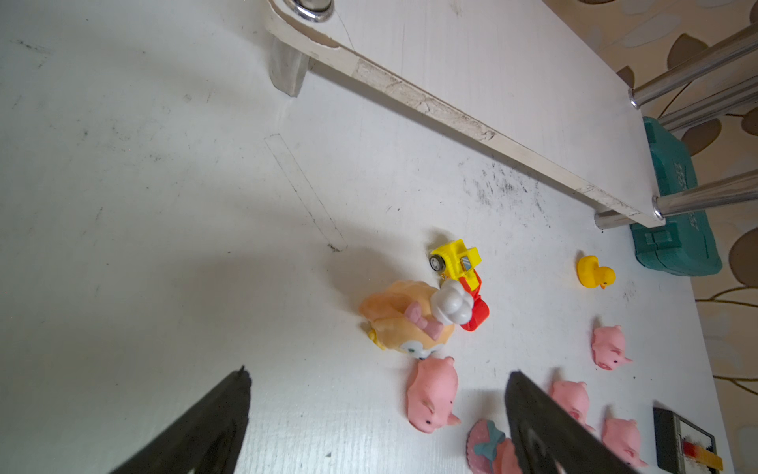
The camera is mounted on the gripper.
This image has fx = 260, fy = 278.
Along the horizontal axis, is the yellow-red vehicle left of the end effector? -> nope
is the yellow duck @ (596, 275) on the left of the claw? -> nope
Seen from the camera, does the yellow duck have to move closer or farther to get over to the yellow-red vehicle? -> closer
